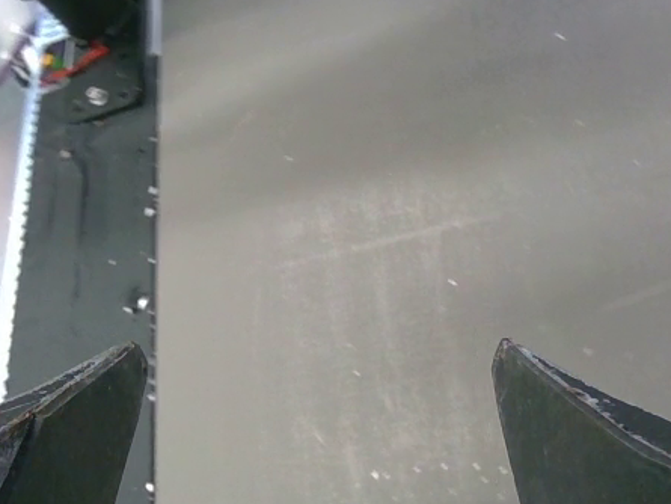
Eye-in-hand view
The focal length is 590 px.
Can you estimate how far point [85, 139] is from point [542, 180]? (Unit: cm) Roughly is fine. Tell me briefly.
Point [542, 180] and point [85, 139] are 34 cm apart.
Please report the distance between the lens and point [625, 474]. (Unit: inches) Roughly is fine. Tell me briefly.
The distance from the camera to point [625, 474] is 3 in.
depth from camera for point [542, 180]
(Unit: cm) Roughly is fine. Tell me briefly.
Relative to the camera, point [542, 180] sits at a depth of 33 cm.
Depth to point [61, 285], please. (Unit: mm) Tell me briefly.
From where the picture was taken, point [61, 285] is about 417 mm away.
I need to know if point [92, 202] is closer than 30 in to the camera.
Yes.
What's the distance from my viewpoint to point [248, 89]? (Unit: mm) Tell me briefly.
Point [248, 89] has a depth from the camera of 434 mm.
